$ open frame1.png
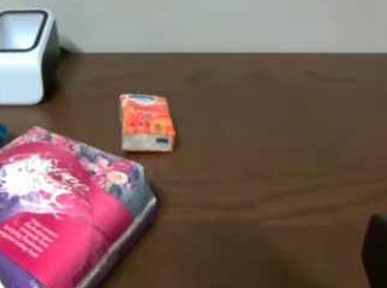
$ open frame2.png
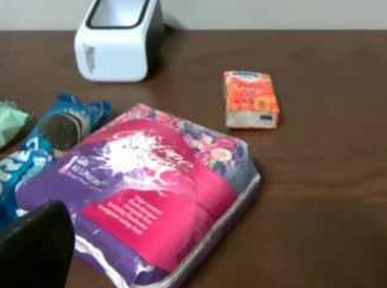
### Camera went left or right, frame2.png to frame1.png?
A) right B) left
A

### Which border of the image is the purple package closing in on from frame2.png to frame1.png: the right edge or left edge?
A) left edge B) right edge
A

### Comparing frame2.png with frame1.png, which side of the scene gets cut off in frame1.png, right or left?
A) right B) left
B

